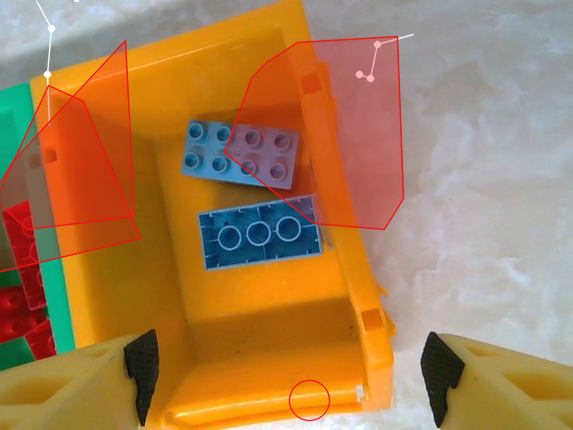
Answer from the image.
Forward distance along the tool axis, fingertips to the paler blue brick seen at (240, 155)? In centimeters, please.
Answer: 11.8
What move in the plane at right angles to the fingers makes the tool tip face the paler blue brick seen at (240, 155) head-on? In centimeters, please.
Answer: 2.5 to the left / 2.0 up
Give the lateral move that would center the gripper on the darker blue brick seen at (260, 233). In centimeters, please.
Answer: 1.4 to the left
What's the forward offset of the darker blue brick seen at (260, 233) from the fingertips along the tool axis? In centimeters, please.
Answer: 9.4
